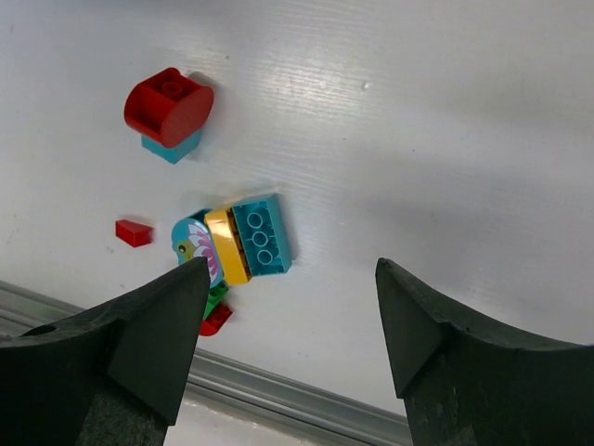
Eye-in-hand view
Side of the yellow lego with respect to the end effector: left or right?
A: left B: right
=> A: left
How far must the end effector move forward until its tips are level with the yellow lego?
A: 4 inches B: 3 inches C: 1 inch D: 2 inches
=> A: 4 inches
